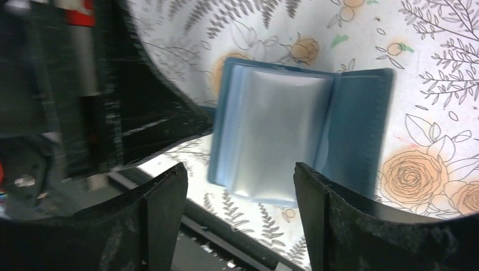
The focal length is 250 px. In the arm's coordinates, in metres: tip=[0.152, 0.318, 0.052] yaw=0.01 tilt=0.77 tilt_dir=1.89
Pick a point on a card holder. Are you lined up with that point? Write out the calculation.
Card holder: pixel (284, 104)
Going straight down, the gripper lands at: (255, 155)
Gap right in the image ~ 0.022 m
Gap up in the image ~ 0.039 m
Image right, in the arm's axes = (cos(yaw), sin(yaw)) = (cos(0.01), sin(0.01)) = (1.000, 0.010)
Image up, in the arm's axes = (-sin(yaw), cos(yaw)) = (-0.010, 1.000)
Move = gap right * image right + gap up * image up = 0.022 * (1.000, 0.010) + 0.039 * (-0.010, 1.000) = (0.022, 0.039) m
Target = tip + move = (0.152, 0.318) + (0.022, 0.039) = (0.174, 0.357) m
Length of the move = sqrt(0.022**2 + 0.039**2) = 0.045 m
Lined up (within 0.02 m)? 0.045 >= 0.02, so no
